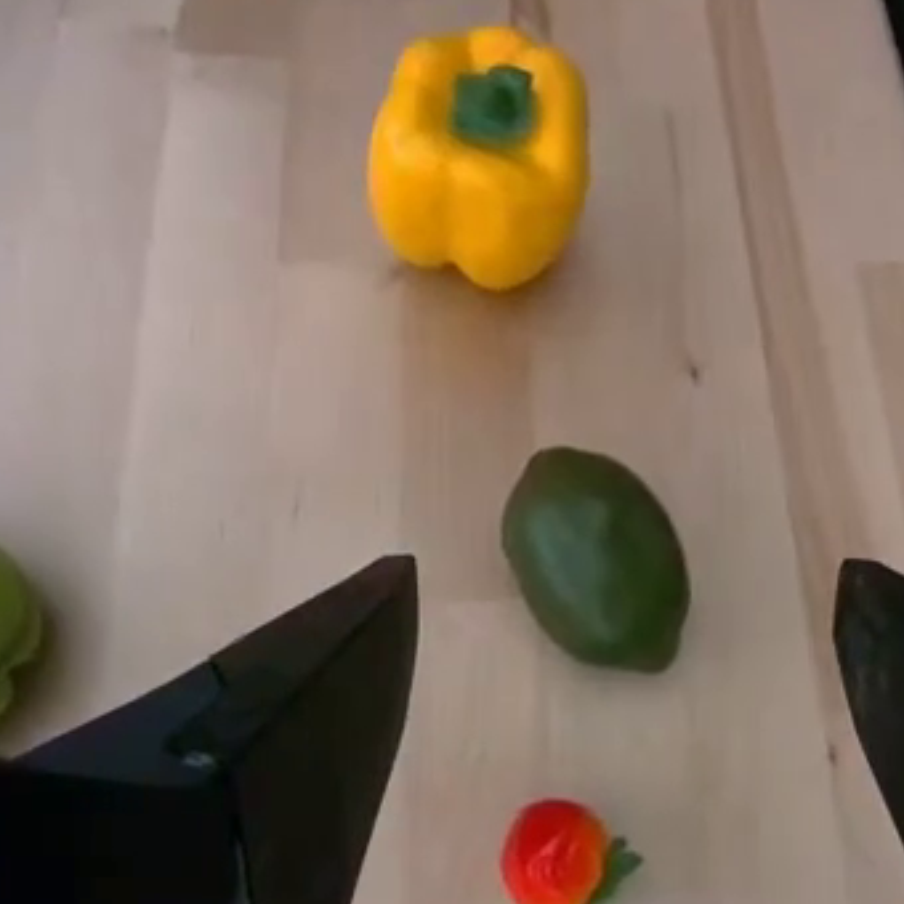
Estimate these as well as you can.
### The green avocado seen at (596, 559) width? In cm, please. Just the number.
4.9

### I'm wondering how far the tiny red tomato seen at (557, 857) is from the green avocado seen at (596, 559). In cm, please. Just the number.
8.4

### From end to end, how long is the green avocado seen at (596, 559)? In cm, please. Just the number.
7.5

